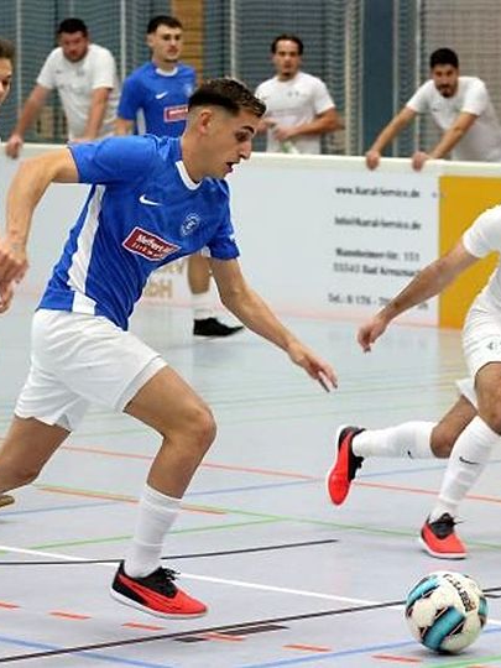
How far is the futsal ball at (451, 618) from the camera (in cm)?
704.3
